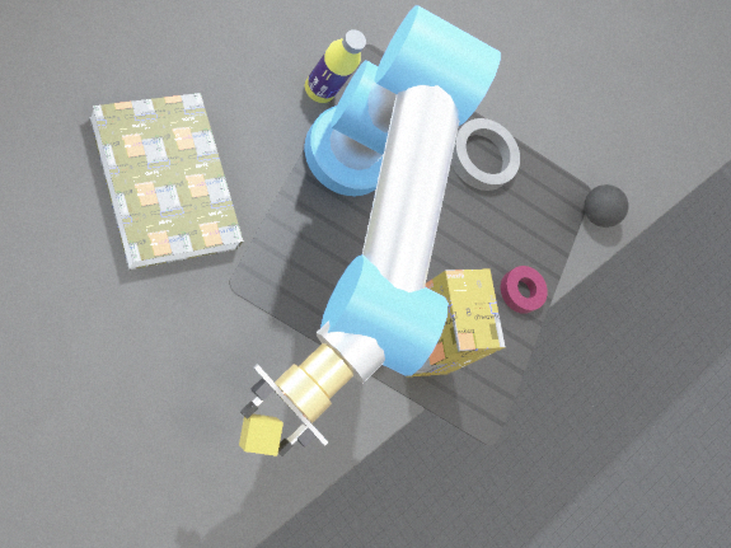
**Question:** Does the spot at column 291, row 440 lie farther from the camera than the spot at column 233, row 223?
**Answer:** nope

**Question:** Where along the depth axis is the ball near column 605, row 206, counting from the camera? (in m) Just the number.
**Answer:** 1.5

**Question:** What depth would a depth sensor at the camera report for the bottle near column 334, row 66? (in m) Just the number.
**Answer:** 1.4

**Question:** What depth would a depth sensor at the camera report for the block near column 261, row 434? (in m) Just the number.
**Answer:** 1.1

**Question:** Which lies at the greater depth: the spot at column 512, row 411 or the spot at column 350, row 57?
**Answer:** spot at column 512, row 411

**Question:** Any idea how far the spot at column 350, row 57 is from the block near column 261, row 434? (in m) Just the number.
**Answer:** 0.6

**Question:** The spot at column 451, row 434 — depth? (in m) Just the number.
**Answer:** 2.2

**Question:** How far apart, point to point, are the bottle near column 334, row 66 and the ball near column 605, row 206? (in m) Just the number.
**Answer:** 0.5

